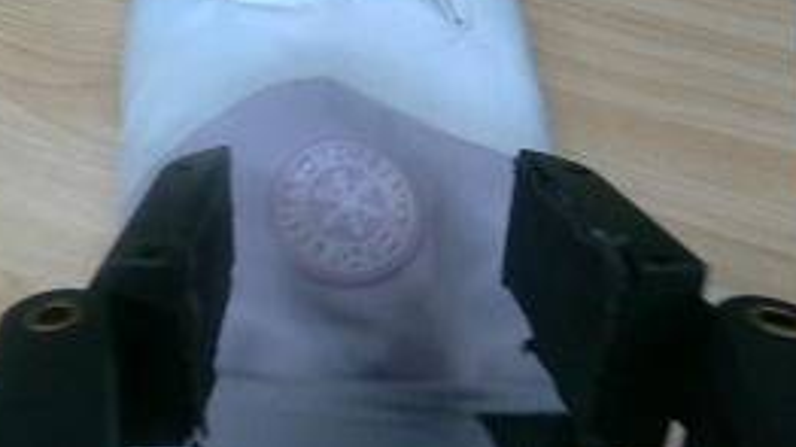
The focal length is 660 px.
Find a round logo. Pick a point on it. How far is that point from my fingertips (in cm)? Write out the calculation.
Where the fingertips would meet: at (358, 211), depth ≈ 11.2 cm
Round logo: at (344, 193), depth ≈ 12.9 cm
Forward = object depth − fingertip depth = 12.9 − 11.2 = 1.7 cm
Right of the fingertips ≈ -0.1 cm
Down from the fingertips ≈ -0.3 cm
Distance = √(forward² + right² + down²) = √(1.7² + (-0.1)² + (-0.3)²) = 1.7 cm
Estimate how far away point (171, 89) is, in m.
0.153
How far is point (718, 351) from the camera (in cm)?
6.5
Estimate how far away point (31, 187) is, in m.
0.181
